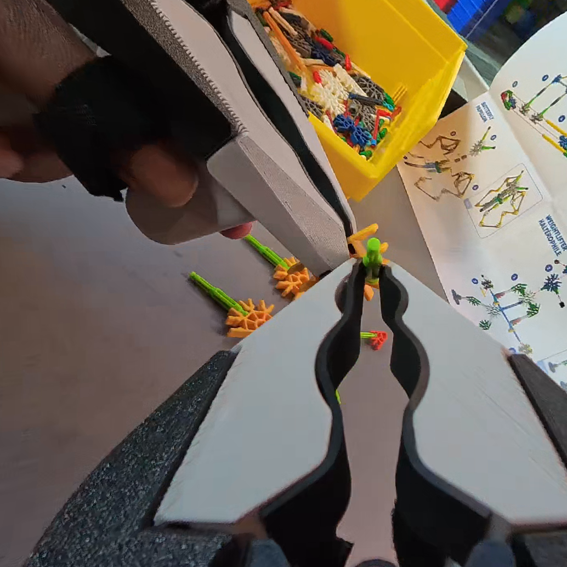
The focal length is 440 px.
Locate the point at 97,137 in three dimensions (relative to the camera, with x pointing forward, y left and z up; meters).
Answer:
(0.133, 0.045, 0.037)

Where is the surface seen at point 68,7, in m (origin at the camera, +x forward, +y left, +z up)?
(0.114, 0.043, 0.059)

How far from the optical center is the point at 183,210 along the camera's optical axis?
0.507ft

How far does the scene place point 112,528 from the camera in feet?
0.220

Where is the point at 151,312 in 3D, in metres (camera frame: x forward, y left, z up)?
(0.235, 0.059, -0.016)

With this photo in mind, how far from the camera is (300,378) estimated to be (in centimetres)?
8.9

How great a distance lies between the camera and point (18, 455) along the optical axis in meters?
0.178

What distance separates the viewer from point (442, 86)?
38.7cm

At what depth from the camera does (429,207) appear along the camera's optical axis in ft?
1.447

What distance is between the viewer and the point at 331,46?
1.689 feet

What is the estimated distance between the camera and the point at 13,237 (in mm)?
229

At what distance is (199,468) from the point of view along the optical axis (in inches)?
2.90
